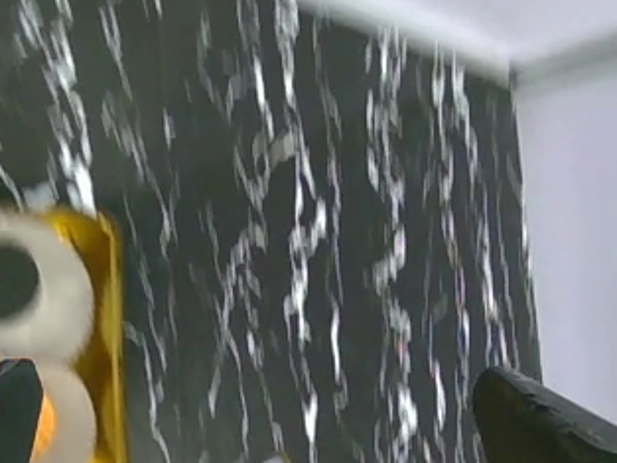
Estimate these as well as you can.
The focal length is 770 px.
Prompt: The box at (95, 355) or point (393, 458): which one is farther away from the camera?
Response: Point (393, 458).

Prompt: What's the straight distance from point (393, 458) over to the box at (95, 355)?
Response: 32.3 cm.

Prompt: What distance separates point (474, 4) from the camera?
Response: 77.6 cm.

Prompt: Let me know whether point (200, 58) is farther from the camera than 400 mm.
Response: Yes.

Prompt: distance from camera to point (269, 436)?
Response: 55.4 cm.

